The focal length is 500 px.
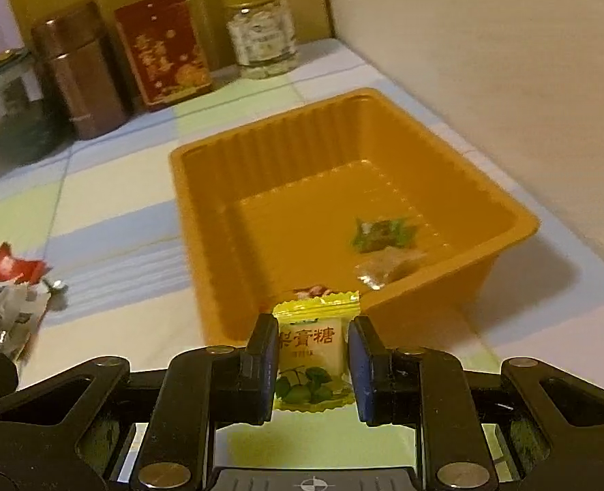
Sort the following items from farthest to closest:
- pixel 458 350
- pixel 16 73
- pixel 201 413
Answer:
pixel 16 73 > pixel 458 350 > pixel 201 413

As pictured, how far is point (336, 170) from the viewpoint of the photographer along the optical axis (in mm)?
505

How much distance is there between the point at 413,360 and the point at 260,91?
0.663m

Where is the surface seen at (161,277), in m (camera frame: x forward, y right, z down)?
(0.437, -0.123, 0.029)

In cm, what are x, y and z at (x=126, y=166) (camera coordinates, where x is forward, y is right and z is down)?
(62.0, -22.4, -9.9)

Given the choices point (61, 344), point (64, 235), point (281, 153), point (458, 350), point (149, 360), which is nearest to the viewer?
point (458, 350)

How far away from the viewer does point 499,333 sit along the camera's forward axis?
0.317 meters

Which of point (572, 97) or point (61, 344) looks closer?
point (572, 97)

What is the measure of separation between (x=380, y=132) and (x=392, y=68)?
0.219m

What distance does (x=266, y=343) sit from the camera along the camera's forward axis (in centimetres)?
11.7

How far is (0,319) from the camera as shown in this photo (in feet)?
0.588

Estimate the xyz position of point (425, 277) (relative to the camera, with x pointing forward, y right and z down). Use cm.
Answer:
(28.3, 6.9, 1.8)

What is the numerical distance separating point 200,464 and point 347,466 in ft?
0.761

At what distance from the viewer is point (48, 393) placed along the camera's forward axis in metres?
0.079

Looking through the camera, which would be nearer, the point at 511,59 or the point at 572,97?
the point at 572,97

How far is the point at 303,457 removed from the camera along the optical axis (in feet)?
0.924

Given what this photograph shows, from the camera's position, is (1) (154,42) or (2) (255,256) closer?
(2) (255,256)

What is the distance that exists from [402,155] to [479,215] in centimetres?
12.0

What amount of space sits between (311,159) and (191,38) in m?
0.327

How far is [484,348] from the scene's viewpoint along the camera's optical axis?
312mm

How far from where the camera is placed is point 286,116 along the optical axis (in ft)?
1.572

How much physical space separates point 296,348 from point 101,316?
325mm

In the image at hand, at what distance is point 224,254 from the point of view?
40.5cm
